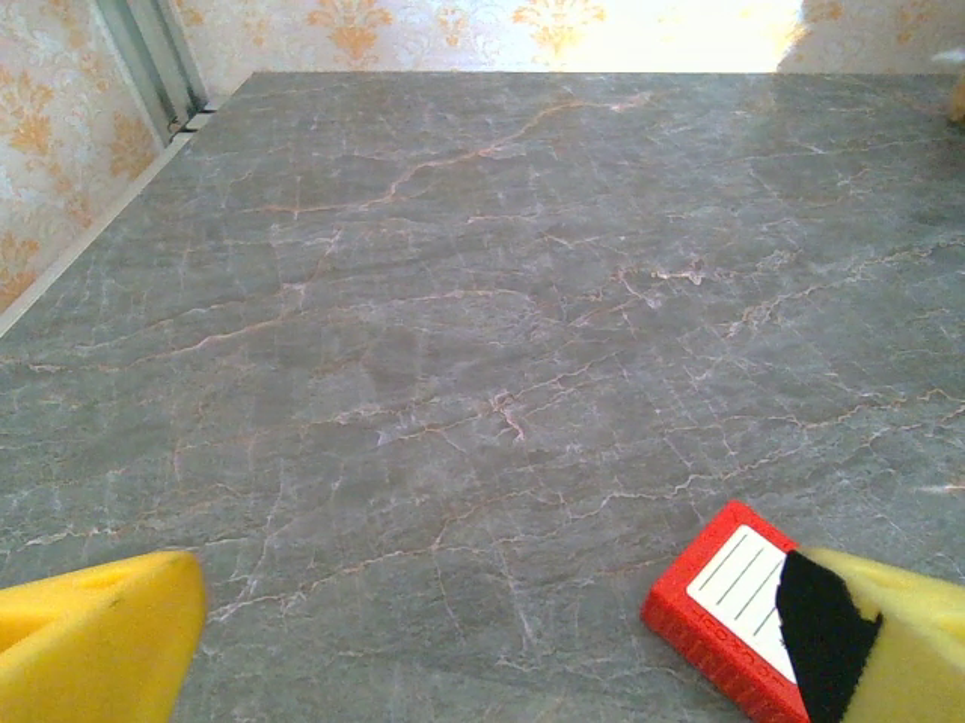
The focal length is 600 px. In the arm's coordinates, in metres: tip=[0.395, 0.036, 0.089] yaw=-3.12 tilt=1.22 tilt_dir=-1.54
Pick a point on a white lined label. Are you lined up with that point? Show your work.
White lined label: at (735, 588)
Where the gripper would land if lowered vertically: (491, 711)
Offset right in the picture ≈ 0.061 m
Offset up in the picture ≈ 0.022 m
Picture right, in the arm's axes = (cos(yaw), sin(yaw)) = (cos(-3.12), sin(-3.12)) = (-1.000, -0.022)
Picture up, in the arm's axes = (-sin(yaw), cos(yaw)) = (0.022, -1.000)
Move = offset right × picture right + offset up × picture up = 0.061 × (-1.000, -0.022) + 0.022 × (0.022, -1.000) = (-0.061, -0.023) m
Goal = tip + move = (0.395, 0.036) + (-0.061, -0.023) = (0.334, 0.013) m
Distance to move = √((-0.061)² + (-0.023)²) = 0.065 m
Lined up (within 0.02 m)? 0.065 ≥ 0.02, so no
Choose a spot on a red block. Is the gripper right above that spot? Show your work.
Red block: at (712, 609)
Where the gripper would land if lowered vertically: (491, 711)
Offset right in the picture ≈ 0.054 m
Offset up in the picture ≈ 0.017 m
Picture right, in the arm's axes = (cos(yaw), sin(yaw)) = (cos(-3.12), sin(-3.12)) = (-1.000, -0.022)
Picture up, in the arm's axes = (-sin(yaw), cos(yaw)) = (0.022, -1.000)
Move = offset right × picture right + offset up × picture up = 0.054 × (-1.000, -0.022) + 0.017 × (0.022, -1.000) = (-0.054, -0.018) m
Goal = tip + move = (0.395, 0.036) + (-0.054, -0.018) = (0.341, 0.018) m
Distance to move = √((-0.054)² + (-0.018)²) = 0.057 m
Lined up (within 0.02 m)? 0.057 ≥ 0.02, so no
